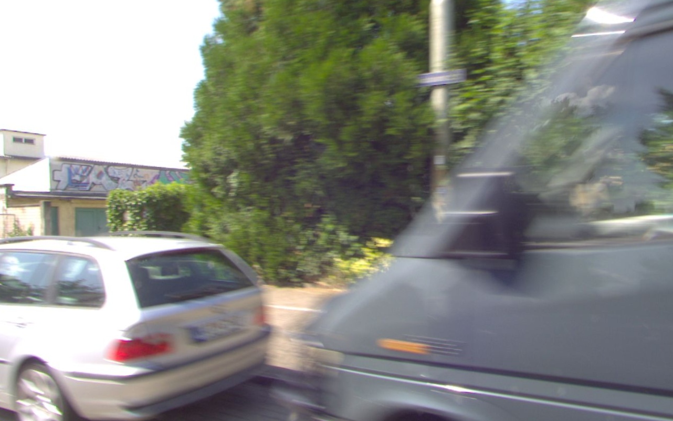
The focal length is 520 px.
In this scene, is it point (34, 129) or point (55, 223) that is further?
point (34, 129)

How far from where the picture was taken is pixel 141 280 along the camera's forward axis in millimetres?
4344

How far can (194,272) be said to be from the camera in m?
4.96

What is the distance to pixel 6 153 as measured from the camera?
49199 millimetres

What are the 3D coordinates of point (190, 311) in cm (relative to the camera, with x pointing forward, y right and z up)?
(370, -103, -70)

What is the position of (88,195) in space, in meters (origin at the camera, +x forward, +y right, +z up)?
(26.69, -12.30, 0.66)

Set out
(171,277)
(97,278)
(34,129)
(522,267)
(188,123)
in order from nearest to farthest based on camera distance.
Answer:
1. (522,267)
2. (97,278)
3. (171,277)
4. (188,123)
5. (34,129)

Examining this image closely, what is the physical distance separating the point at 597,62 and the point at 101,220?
28812mm

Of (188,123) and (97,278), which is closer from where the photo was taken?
(97,278)

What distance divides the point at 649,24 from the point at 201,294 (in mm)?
3219

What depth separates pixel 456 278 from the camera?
1710 millimetres

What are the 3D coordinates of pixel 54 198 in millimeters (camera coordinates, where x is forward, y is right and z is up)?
(25373, -13272, 505)

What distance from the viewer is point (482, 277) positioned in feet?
5.36

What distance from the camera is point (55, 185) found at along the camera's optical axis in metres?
30.1

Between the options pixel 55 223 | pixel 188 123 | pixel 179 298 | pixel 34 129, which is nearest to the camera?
pixel 179 298

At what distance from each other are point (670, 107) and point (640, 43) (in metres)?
1.64

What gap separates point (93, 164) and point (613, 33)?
1344 inches

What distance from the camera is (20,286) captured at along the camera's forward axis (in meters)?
4.37

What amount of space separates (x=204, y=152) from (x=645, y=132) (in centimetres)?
967

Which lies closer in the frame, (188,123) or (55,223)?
(188,123)

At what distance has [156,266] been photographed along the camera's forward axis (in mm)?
4452

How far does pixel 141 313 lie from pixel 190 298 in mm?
401

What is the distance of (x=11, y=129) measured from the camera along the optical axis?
165ft
